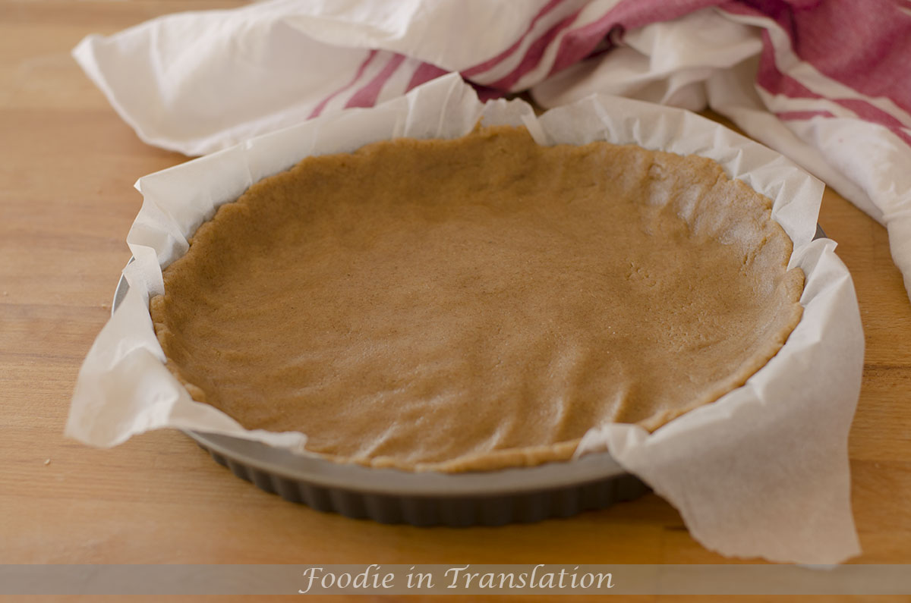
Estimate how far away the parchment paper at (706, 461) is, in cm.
70.2
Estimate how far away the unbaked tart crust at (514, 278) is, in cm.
79.3
